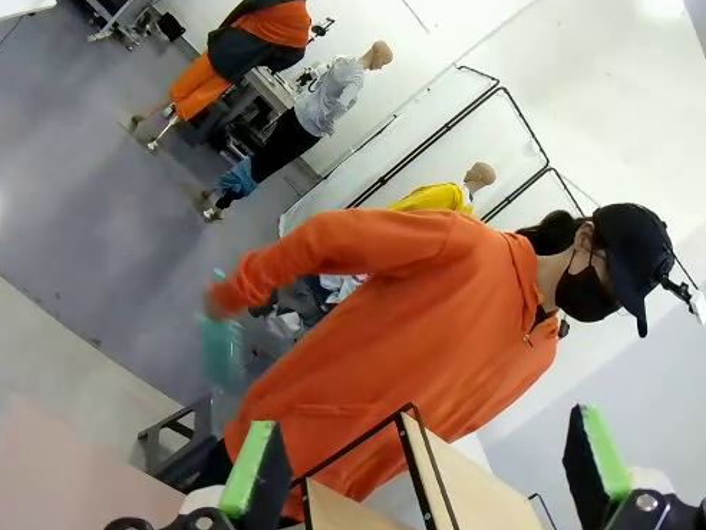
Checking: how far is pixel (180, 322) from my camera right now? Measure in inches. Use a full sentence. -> The range from the camera to pixel (180, 322) is 102.2 inches.
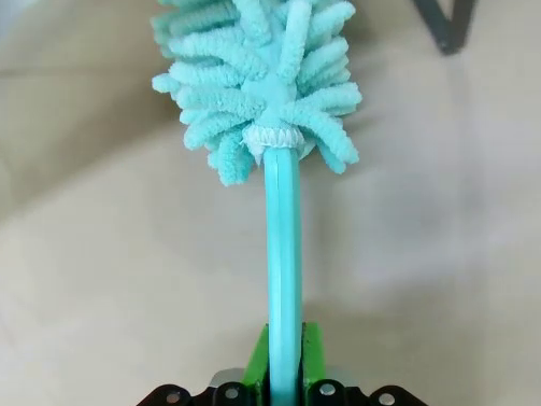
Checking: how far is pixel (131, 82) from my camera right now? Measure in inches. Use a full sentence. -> The range from the camera to pixel (131, 82) is 9.3 inches.
